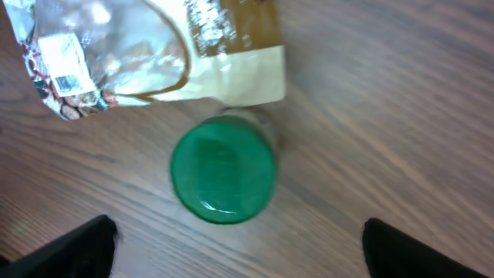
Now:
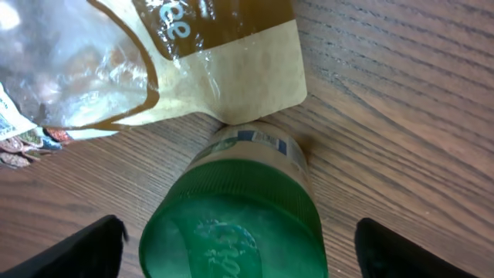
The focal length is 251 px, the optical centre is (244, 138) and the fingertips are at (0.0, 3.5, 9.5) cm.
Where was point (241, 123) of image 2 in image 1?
[239, 107]
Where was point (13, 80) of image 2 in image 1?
[92, 55]
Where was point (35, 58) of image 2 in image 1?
[111, 43]
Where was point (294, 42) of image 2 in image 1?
[280, 59]
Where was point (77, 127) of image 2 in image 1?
[124, 94]
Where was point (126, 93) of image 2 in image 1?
[164, 75]
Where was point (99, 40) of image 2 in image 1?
[156, 38]
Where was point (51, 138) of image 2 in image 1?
[103, 100]
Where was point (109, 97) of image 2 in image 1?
[152, 77]
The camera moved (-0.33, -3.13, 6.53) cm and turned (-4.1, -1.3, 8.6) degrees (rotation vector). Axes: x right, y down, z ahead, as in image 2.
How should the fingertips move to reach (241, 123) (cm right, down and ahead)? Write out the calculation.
Same point in image 1: (239, 107)
Lens distortion: small
With the camera's turn undone = (239, 107) rotated by (4.1, 1.3, -8.6) degrees = (239, 89)
Shift in y = 89 - 123 = -34 px
Pixels from centre = 89 - 138 = -49 px
Depth = (focal length · move down - pixels from centre · move ahead) / shift = (251 · (-3.13) - (-49) · 6.53) / (-34) = (-785.63 - (-319.97)) / (-34) = -465.66 / (-34) = 13.7 cm
Right of the camera = (x - centre x) · depth / focal length = (241 - 244) · 13.7 / 251 = -0.2 cm
Down from the camera = (y - centre y) · depth / focal length = (123 - 138) · 13.7 / 251 = -0.8 cm
From the fingertips = (right, down, depth) - fingertips = (-0.2, -0.8, 13.7) - (0.0, 3.5, 9.5) = (-0.2, -4.3, 4.2) cm
Between the fingers? no
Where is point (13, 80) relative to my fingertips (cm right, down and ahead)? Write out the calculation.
Same point in image 1: (92, 55)
Lens distortion: small
With the camera's turn undone = (92, 55) rotated by (4.1, 1.3, -8.6) degrees = (84, 60)
Shift in x = 84 - 13 = 71 px
Pixels from centre = 84 - 244 = -160 px
Depth = (focal length · move right - pixels from centre · move ahead) / shift = (251 · (-0.33) - (-160) · 6.53) / 71 = (-82.83 - (-1044.8)) / 71 = 961.97 / 71 = 13.5 cm
Right of the camera ≈ -12.6 cm
Down from the camera ≈ -3.1 cm
From the fingertips = (right, down, depth) - fingertips = (-12.6, -3.1, 13.5) - (0.0, 3.5, 9.5) = (-12.6, -6.6, 4.0) cm
Between the fingers? no
